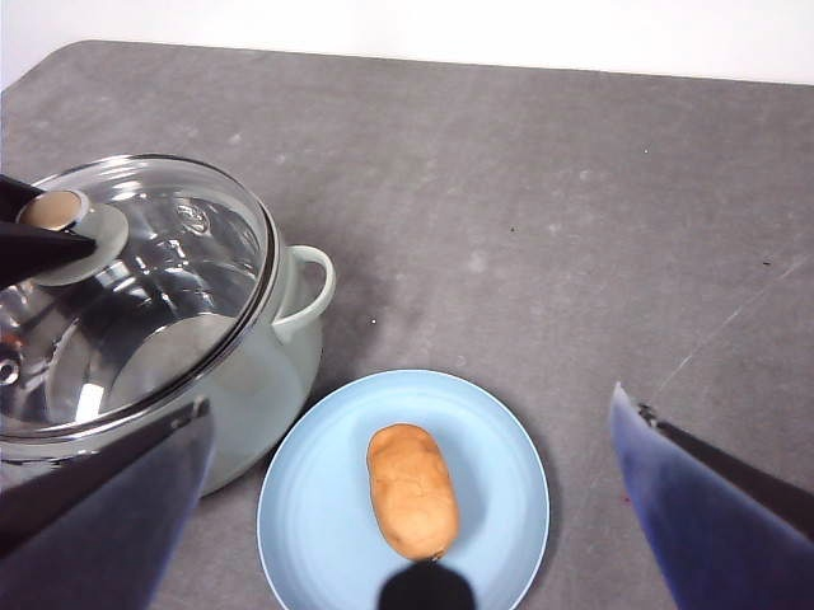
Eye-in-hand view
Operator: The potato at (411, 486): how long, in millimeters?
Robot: 90 mm
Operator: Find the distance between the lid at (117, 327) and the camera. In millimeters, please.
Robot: 496 mm
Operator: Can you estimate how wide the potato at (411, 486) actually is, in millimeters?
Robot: 52 mm
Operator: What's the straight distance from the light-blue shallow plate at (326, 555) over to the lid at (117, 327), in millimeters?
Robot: 267 mm
